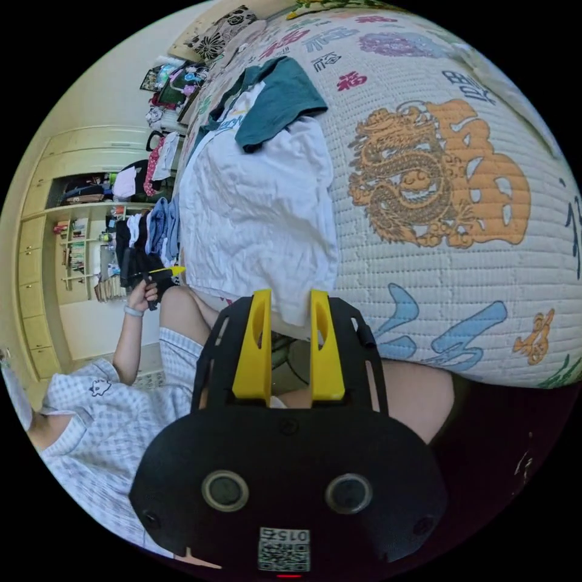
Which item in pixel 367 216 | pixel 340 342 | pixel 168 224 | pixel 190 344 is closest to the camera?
pixel 340 342

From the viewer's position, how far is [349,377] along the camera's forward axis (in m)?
0.064

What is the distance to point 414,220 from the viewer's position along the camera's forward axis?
0.364 feet

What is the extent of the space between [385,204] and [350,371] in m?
0.139

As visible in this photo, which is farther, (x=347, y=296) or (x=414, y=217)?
(x=347, y=296)

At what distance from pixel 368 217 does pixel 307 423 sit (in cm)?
15.9

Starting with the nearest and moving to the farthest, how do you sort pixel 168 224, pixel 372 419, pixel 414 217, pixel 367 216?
1. pixel 372 419
2. pixel 414 217
3. pixel 367 216
4. pixel 168 224

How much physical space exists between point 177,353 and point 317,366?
0.475m

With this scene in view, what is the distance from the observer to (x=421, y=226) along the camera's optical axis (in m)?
0.108

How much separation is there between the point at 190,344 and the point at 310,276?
0.414 m

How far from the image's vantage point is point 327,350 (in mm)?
76

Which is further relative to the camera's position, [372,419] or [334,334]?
[334,334]

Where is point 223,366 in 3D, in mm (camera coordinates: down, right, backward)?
(31, -30, -68)

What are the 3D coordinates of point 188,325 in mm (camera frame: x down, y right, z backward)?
(88, -310, -454)

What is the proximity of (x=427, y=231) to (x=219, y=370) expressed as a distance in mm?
167

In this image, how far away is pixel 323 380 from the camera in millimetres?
64

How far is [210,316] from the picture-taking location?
1.718ft

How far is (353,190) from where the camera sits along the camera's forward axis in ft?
0.464

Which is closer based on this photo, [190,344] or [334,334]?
[334,334]

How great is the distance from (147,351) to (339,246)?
9.834ft

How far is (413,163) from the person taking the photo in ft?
0.322

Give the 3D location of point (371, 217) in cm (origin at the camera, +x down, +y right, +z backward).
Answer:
(-7.1, 7.2, -13.6)

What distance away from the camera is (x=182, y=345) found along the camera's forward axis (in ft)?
1.333
